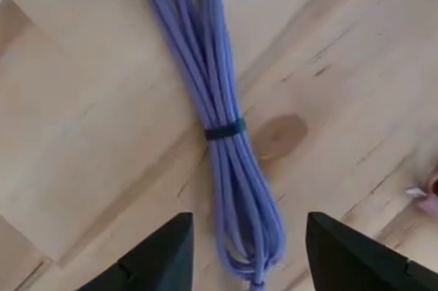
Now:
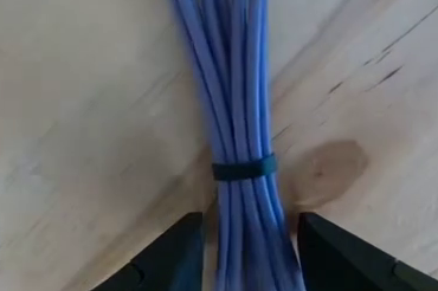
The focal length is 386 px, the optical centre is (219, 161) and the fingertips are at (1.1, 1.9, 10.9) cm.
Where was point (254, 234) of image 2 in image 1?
[239, 177]
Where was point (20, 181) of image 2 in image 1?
[68, 140]
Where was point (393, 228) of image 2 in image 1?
[325, 176]
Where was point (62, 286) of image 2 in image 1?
[95, 217]
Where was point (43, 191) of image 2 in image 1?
[82, 149]
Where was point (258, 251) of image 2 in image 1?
[244, 188]
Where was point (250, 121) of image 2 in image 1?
[228, 100]
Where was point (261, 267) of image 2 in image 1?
[247, 200]
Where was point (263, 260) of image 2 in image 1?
[248, 194]
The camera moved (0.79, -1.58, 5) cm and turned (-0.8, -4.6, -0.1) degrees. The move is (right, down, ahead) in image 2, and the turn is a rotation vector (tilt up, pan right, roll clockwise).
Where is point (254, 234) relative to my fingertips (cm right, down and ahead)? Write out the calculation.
Same point in image 1: (239, 177)
Lens distortion: small
With the camera's turn undone = (239, 177) rotated by (0.8, 4.6, 0.1) degrees = (270, 172)
Parallax in y = 172 - 234 = -62 px
Pixels from centre = 172 - 161 = 11 px
Depth = (focal length · move down - pixels from centre · move ahead) / parallax = (386 · (-1.58) - 11 · 5) / (-62) = (-609.88 - 55) / (-62) = -664.88 / (-62) = 10.7 cm
Right of the camera = (x - centre x) · depth / focal length = (254 - 219) · 10.7 / 386 = 1.0 cm
Down from the camera = (y - centre y) · depth / focal length = (234 - 161) · 10.7 / 386 = 2.0 cm
Offset = (right, down, depth) - fingertips = (1.0, 2.0, 10.7) - (1.1, 1.9, 10.9) = (-0.1, 0.1, -0.2) cm
Between the fingers? yes
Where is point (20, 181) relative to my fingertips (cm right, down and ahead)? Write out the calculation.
Same point in image 1: (68, 140)
Lens distortion: small
With the camera's turn undone = (68, 140) rotated by (0.8, 4.6, 0.1) degrees = (103, 135)
Parallax in x = 103 - 20 = 83 px
Pixels from centre = 103 - 219 = -116 px
Depth = (focal length · move right - pixels from centre · move ahead) / parallax = (386 · 0.79 - (-116) · 5) / 83 = (304.94 - (-580)) / 83 = 884.94 / 83 = 10.7 cm
Right of the camera = (x - centre x) · depth / focal length = (20 - 219) · 10.7 / 386 = -5.5 cm
Down from the camera = (y - centre y) · depth / focal length = (181 - 161) · 10.7 / 386 = 0.6 cm
Offset = (right, down, depth) - fingertips = (-5.5, 0.6, 10.7) - (1.1, 1.9, 10.9) = (-6.6, -1.3, -0.2) cm
Between the fingers? no
